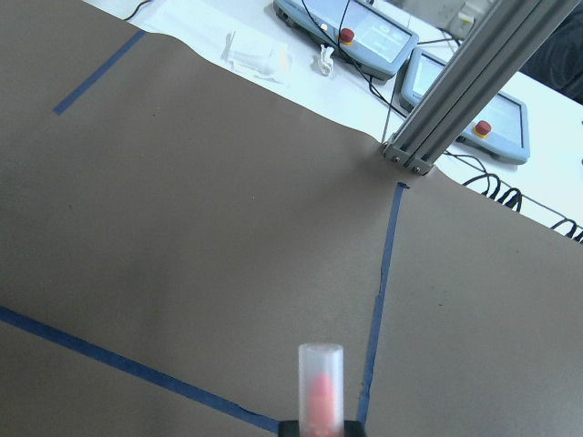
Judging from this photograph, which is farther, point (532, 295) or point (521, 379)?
point (532, 295)

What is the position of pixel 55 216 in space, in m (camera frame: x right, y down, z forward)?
(-0.217, -0.004, 0.387)

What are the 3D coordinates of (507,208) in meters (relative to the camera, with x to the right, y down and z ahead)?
(0.318, -0.018, 0.624)

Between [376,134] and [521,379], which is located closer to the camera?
[521,379]

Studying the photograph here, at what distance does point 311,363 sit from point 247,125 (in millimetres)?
429

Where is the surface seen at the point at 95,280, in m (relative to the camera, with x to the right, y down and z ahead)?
(-0.170, 0.052, 0.367)

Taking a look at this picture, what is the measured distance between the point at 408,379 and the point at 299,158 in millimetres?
283

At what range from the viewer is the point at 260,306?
0.407m

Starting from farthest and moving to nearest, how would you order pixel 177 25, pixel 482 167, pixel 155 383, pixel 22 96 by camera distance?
pixel 482 167 > pixel 177 25 > pixel 22 96 > pixel 155 383

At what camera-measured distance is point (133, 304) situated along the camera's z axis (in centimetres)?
36.7

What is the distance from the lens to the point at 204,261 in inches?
16.23

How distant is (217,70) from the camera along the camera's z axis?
22.64 inches

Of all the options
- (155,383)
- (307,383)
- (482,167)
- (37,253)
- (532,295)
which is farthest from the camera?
(482,167)

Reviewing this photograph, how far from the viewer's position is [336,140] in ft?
1.893

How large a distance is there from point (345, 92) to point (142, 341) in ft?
2.079

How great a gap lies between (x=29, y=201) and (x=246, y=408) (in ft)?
0.880

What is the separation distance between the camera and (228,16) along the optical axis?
831 mm

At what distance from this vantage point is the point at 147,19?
74.6 centimetres

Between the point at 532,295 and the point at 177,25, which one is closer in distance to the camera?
the point at 532,295

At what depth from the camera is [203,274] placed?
0.405 metres

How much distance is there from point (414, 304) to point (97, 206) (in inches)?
13.62

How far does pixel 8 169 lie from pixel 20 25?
22.1 centimetres

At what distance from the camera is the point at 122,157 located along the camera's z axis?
1.467 ft
